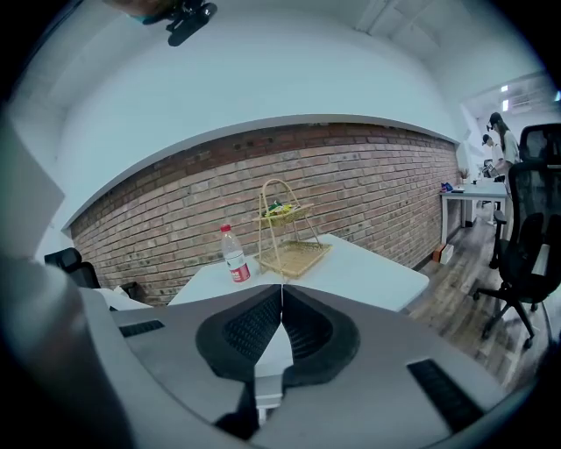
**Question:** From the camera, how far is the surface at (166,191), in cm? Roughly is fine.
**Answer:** That's 65 cm.

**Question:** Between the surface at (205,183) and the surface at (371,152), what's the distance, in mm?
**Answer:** I'd say 1115 mm.

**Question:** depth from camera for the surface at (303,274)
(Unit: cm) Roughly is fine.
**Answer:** Looks like 44 cm.

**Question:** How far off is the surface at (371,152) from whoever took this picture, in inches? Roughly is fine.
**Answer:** Approximately 31 in.

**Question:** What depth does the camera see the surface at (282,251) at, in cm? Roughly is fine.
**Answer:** The depth is 61 cm.

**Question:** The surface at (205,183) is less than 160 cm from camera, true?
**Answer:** Yes

